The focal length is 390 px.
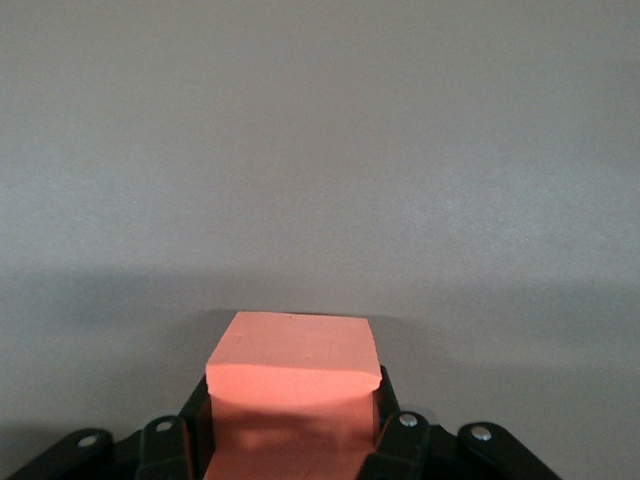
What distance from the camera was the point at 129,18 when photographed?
0.231 metres

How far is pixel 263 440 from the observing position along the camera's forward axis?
0.131m

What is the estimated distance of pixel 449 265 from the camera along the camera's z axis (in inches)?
8.84

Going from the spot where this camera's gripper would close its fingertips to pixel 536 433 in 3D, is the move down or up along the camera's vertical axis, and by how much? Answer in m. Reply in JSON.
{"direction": "down", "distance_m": 0.051}

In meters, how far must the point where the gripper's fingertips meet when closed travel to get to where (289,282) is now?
0.071

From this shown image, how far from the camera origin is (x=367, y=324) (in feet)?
0.610

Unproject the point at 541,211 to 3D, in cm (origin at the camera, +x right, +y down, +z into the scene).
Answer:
(12.9, -1.8, 22.6)

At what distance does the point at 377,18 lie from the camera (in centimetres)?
23.2

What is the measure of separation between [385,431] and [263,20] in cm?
23.0

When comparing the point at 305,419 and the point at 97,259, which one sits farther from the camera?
the point at 97,259

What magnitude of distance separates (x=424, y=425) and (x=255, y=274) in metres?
0.136

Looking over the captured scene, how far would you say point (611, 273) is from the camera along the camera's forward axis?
22.5 cm

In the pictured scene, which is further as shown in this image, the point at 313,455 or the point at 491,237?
the point at 491,237

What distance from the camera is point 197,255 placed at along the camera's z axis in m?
0.225

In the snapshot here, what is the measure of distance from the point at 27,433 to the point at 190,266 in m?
0.133

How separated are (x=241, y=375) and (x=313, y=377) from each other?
25mm

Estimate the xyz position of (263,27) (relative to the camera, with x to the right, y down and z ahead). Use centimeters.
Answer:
(-3.5, -12.9, 23.1)

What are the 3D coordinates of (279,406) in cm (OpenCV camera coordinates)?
(-1.5, 5.6, 13.2)

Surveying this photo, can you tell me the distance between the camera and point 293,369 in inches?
5.22

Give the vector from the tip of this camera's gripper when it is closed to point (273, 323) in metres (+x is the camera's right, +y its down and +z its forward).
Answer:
(-0.012, -0.022, 0.015)

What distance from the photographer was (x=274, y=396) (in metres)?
0.132

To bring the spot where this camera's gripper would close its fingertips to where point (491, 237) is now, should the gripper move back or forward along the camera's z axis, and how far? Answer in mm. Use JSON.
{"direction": "forward", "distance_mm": 62}

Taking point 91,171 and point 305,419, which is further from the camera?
point 91,171

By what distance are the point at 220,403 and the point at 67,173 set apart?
178 mm

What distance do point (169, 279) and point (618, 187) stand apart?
270mm
